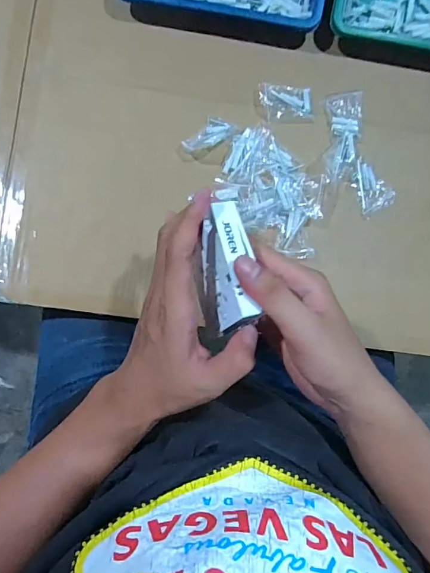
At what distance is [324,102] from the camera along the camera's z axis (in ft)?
1.587

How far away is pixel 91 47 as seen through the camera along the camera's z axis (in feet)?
1.585

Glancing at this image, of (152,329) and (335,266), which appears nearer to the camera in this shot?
(152,329)

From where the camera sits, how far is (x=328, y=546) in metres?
0.260

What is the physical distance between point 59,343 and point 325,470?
33.1 cm

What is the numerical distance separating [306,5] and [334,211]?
23.8 centimetres

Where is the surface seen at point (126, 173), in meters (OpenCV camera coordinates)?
(-0.102, -0.129, 0.468)

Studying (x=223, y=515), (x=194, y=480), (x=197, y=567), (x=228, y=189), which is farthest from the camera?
(x=228, y=189)

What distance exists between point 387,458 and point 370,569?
0.239 ft

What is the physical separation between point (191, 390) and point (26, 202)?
0.314 m

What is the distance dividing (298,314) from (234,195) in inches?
9.23

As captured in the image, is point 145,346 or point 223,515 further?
point 145,346

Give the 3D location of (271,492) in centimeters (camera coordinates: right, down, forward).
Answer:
(4.1, 15.2, 29.4)

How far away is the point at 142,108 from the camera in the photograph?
0.479 metres

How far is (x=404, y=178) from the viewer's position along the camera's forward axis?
0.489 metres

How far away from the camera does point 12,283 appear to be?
0.458 metres

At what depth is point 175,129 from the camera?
47.7cm

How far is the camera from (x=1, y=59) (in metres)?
0.478

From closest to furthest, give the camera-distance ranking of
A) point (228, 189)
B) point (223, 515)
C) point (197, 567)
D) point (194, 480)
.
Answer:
point (197, 567), point (223, 515), point (194, 480), point (228, 189)

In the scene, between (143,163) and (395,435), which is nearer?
(395,435)

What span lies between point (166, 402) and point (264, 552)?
4.57 inches

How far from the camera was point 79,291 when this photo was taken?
1.512 ft

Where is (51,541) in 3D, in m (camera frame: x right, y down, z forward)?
(-0.115, 0.180, 0.282)
